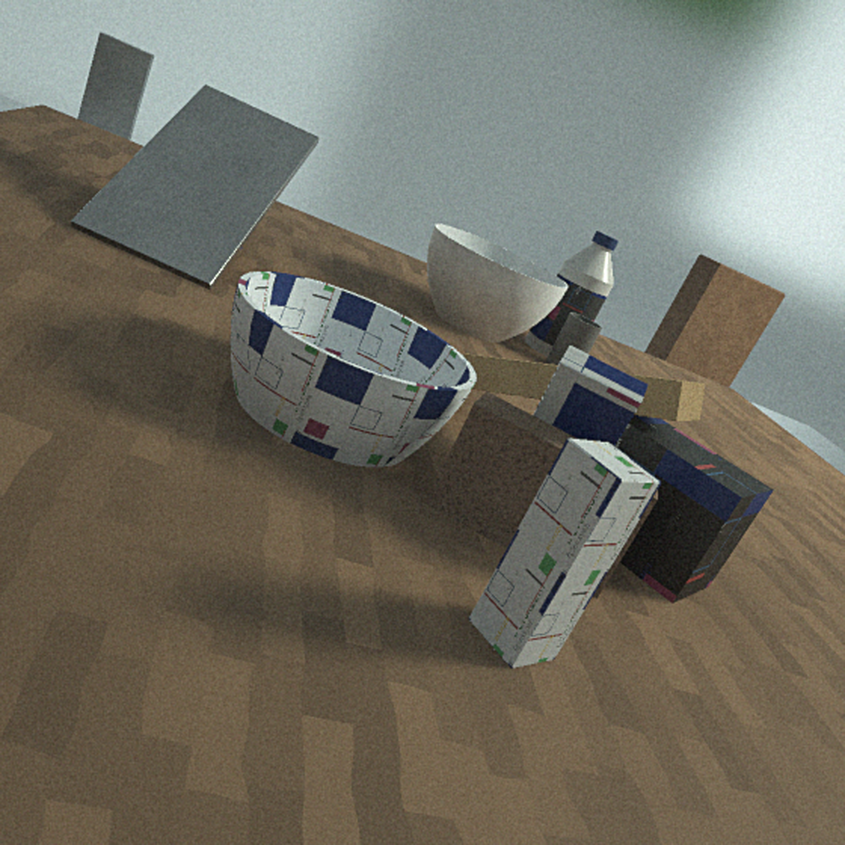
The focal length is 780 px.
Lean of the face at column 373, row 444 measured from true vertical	22°
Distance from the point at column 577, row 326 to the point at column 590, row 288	6 cm
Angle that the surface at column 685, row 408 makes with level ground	67°
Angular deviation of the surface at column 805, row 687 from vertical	90°
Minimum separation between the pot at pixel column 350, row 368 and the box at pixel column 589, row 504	11 cm
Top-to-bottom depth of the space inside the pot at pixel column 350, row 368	6 cm
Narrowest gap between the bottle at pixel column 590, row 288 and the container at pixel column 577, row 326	1 cm
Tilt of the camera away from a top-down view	70°
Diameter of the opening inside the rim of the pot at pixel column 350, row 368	15 cm
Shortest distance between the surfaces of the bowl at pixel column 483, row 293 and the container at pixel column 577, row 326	2 cm
